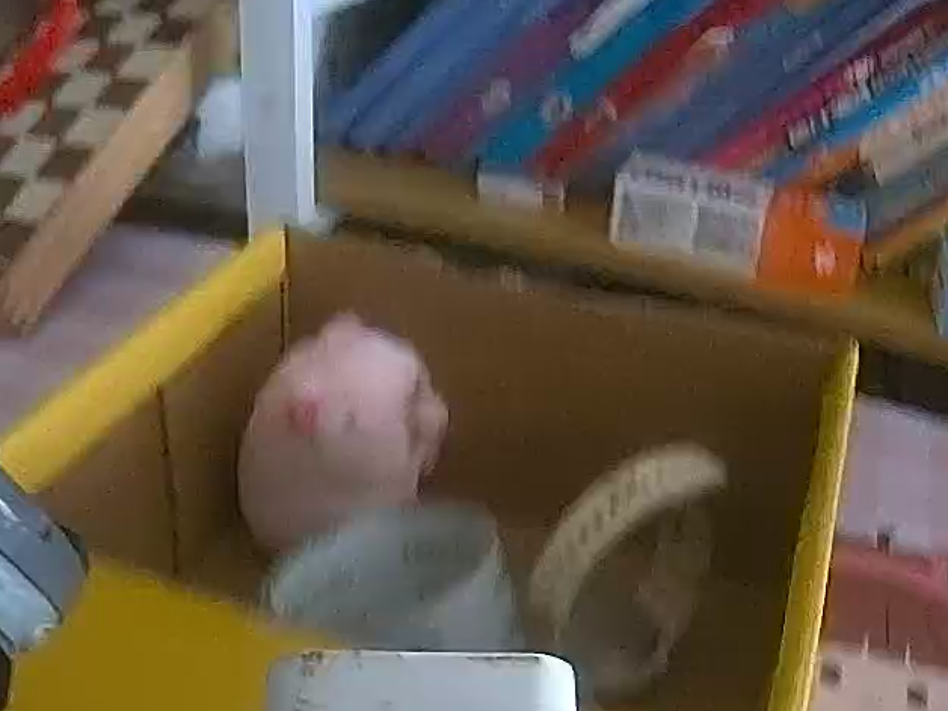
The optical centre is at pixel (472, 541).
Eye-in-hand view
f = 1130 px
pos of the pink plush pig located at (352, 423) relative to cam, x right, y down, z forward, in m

(-0.021, -0.027, 0.391)

